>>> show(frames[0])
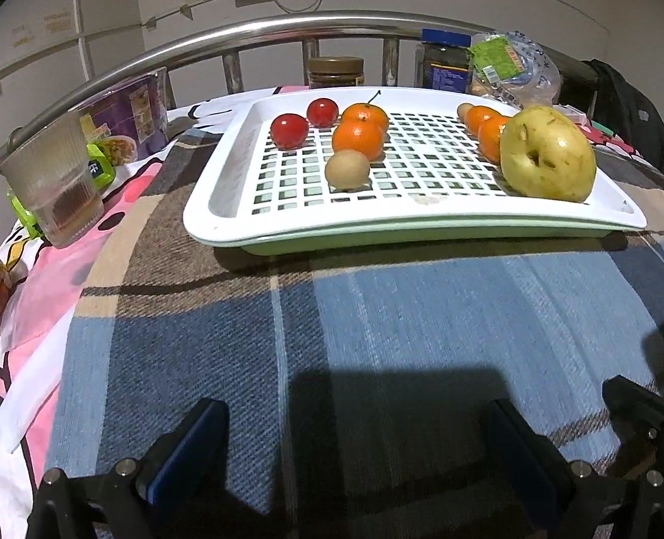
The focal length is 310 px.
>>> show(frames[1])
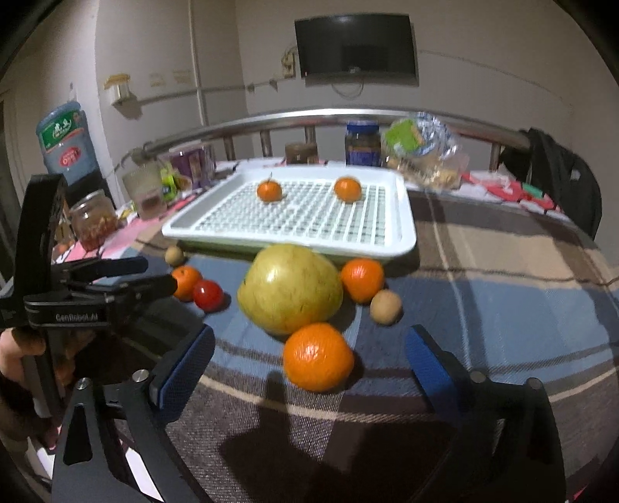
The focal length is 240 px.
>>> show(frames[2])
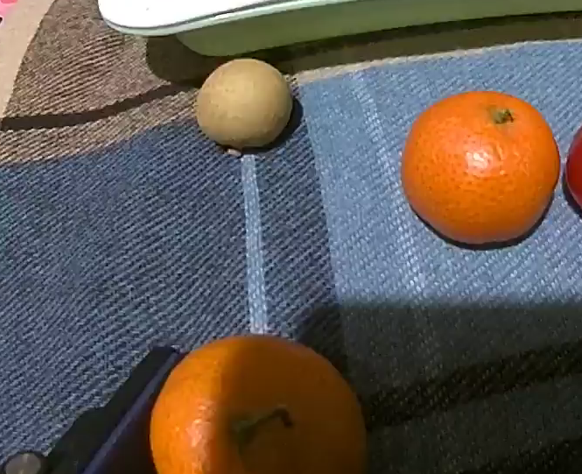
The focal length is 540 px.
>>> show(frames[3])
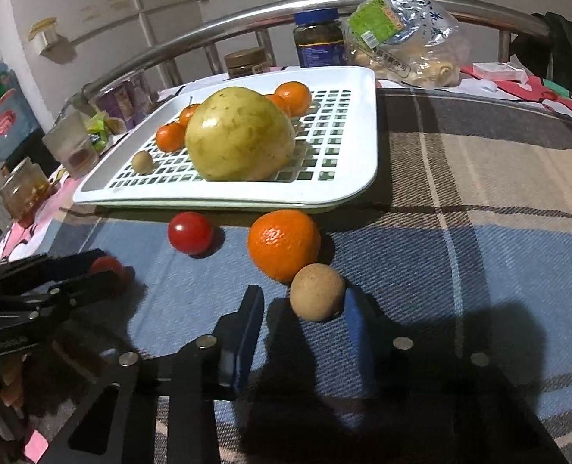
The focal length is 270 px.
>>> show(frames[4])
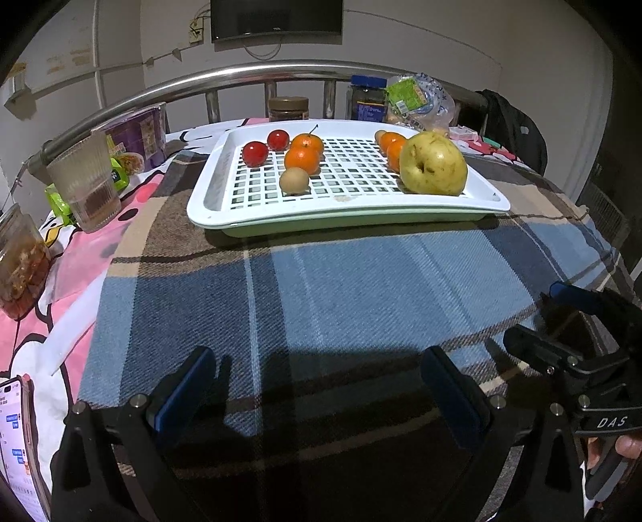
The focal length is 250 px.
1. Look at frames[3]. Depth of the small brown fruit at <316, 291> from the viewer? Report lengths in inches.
Looks like 4.6 inches.
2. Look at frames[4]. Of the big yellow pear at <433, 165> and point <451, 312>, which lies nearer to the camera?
Point <451, 312> is nearer the lens.
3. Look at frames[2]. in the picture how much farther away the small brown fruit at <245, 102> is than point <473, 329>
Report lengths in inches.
1.1 inches farther.
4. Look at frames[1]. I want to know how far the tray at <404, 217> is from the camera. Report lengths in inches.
9.7 inches.
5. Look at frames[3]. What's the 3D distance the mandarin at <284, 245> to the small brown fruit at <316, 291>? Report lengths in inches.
Just about 1.1 inches.
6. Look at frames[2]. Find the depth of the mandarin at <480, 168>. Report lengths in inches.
4.2 inches, roughly.
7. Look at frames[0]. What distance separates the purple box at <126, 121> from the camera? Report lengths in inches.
Estimated at 10.4 inches.
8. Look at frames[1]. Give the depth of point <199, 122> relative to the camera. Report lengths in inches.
45.6 inches from the camera.
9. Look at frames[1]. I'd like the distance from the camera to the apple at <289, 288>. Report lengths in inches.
Roughly 5.6 inches from the viewpoint.
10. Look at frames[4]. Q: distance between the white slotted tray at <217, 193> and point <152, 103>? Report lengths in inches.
Just about 19.1 inches.
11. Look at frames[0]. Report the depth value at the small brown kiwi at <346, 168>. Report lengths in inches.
6.9 inches.
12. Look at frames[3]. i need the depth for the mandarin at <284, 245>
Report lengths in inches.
5.0 inches from the camera.
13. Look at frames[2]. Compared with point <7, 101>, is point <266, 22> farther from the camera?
no
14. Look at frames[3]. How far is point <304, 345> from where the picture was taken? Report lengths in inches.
That's 4.7 inches.
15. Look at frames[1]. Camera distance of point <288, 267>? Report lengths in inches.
Roughly 5.8 inches from the viewpoint.
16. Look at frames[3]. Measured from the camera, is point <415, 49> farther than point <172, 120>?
no
